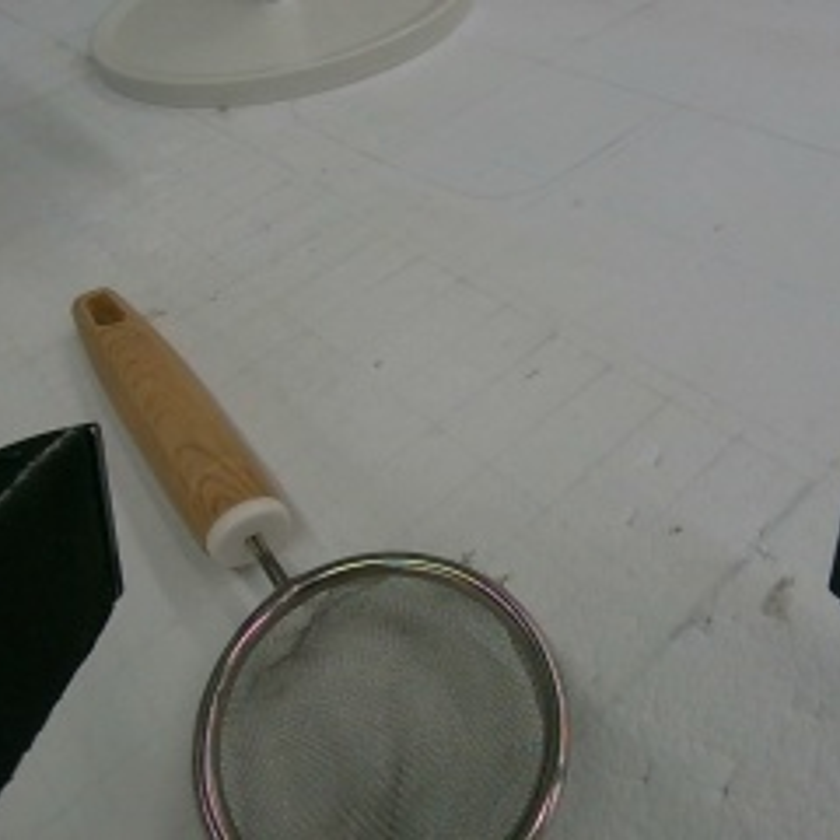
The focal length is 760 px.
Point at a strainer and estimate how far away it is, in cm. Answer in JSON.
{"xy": [383, 715], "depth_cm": 14.9}
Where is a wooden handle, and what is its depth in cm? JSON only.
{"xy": [197, 456], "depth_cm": 17.9}
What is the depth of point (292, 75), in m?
0.342
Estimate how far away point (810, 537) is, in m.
0.162
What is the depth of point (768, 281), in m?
0.218
